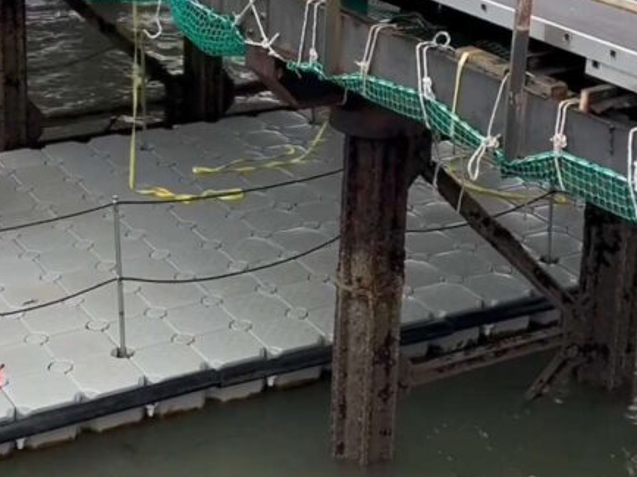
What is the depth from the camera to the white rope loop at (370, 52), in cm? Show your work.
Opposite edges: (390, 19), (359, 88)
True size parallel to the image plane ~ 42.9 cm
Size in the image = sqrt((390 - 359)**2 + (88 - 19)**2) = 76 px
Focal length ~ 1420 px
Depth = focal length * true size / size in the image = 1420 * 42.9 / 76 = 801.6 cm
